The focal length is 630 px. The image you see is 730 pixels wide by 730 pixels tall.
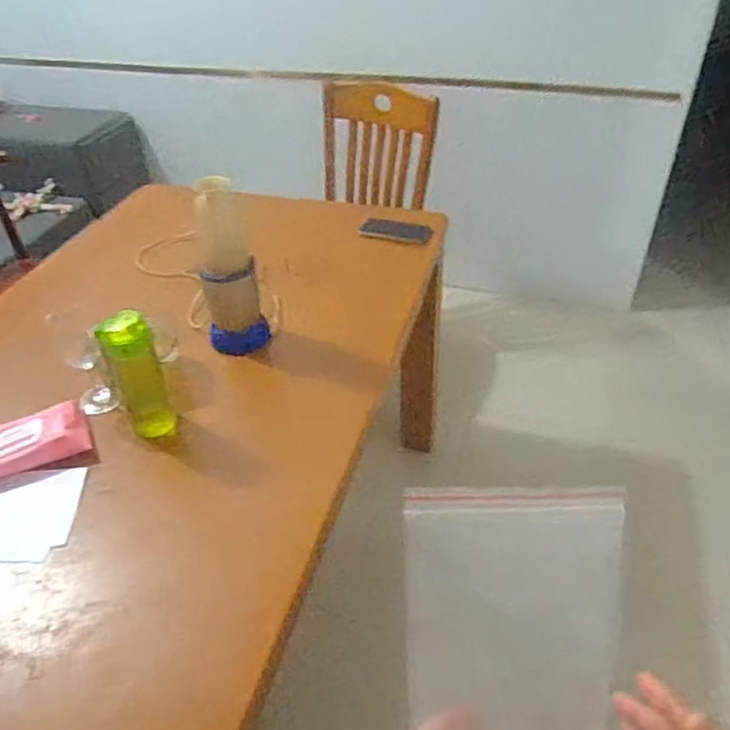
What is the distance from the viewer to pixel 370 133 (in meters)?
1.817

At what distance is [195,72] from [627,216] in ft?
5.734

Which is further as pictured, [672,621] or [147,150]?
[147,150]

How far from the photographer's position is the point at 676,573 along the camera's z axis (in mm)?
1672

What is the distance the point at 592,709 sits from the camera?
43.8 cm

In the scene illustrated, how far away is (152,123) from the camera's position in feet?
8.092

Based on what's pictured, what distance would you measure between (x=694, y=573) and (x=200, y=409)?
4.554ft

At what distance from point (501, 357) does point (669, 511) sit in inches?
25.65

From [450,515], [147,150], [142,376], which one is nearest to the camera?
[450,515]

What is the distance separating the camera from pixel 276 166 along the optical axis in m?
2.578

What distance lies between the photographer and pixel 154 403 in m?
0.934

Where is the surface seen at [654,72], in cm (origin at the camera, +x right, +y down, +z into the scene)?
(81.3, -82.0, 177.0)

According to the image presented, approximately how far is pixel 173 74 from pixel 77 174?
0.590 metres

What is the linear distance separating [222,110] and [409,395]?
1.512 metres

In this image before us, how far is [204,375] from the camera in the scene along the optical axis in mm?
1074

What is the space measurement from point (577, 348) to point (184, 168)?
1.680m

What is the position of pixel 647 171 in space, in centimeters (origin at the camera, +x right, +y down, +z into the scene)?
(85.4, -58.5, 190.9)

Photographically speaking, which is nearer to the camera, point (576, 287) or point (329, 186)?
point (329, 186)

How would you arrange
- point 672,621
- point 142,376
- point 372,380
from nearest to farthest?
point 142,376 < point 372,380 < point 672,621

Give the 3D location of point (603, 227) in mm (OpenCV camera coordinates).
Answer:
(787, -453, 2080)

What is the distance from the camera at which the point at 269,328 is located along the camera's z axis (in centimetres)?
112.6

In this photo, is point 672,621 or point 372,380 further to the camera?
point 672,621

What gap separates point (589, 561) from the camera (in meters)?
0.453
